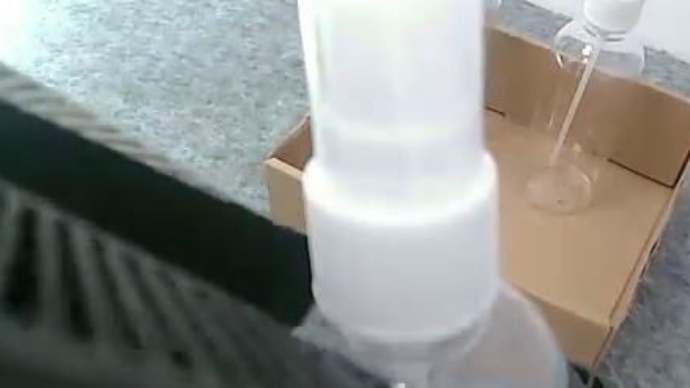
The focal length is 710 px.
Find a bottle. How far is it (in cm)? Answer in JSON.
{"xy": [597, 51], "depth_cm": 33.8}
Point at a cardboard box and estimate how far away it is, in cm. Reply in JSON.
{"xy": [578, 264], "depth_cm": 32.8}
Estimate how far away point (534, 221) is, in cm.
34.0
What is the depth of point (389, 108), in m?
0.075
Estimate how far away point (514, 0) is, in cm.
50.3
